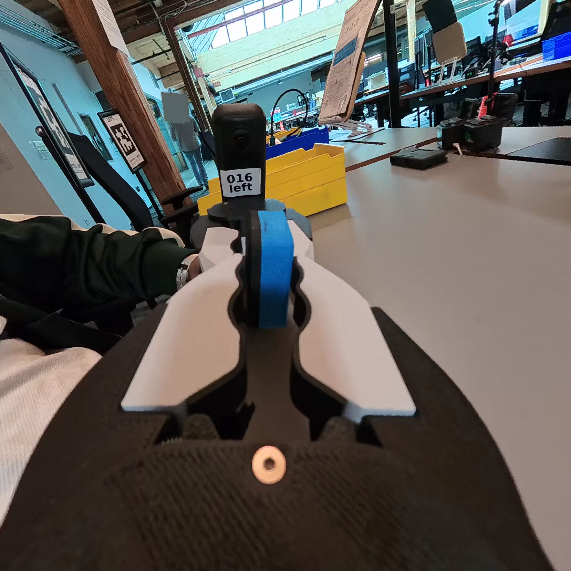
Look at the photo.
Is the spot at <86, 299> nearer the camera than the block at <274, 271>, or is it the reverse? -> block at <274, 271>
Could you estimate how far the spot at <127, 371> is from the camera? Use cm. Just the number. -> 7.0
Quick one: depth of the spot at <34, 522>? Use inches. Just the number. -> 1.8
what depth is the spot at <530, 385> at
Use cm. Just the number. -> 18.1
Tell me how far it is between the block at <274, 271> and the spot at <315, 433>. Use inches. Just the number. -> 4.8
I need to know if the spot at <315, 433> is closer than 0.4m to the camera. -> yes
